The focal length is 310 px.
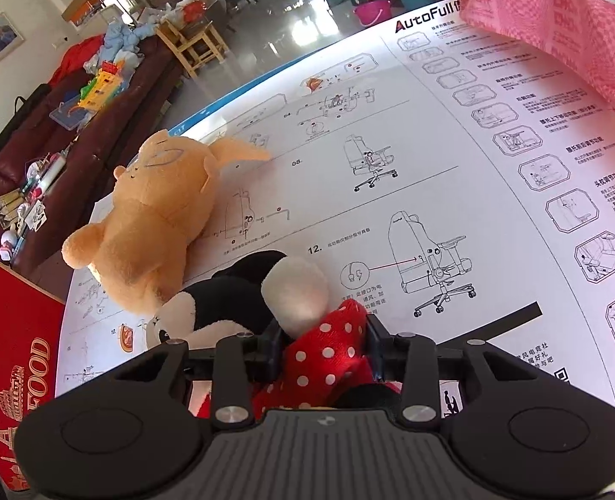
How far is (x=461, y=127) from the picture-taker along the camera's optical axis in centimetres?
24.7

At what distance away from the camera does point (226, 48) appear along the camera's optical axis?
227.2 cm

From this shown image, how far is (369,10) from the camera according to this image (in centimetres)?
126.9

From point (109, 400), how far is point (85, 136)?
1909mm

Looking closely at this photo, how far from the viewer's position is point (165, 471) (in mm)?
39

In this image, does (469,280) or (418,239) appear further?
(418,239)

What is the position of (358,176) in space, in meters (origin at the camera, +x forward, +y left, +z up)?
(0.269, -0.044, 0.064)

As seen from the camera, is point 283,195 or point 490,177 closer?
point 490,177

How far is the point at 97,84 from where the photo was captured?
1497 millimetres

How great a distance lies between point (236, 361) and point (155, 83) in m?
2.386

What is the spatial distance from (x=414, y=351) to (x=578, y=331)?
143 mm

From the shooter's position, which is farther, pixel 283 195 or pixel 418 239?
pixel 283 195

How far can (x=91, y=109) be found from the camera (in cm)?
161.9

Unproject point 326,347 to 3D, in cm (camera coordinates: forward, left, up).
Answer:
(10.5, -0.6, -3.3)

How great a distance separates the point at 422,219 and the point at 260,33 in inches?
111.85

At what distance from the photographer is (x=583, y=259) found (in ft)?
0.497

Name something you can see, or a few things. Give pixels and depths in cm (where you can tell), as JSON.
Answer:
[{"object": "counter", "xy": [466, 181], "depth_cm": 21.9}, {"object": "orange plush toy", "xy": [155, 224], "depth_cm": 24.8}, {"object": "red cardboard box", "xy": [14, 352]}]

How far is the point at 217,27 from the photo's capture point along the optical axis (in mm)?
2344
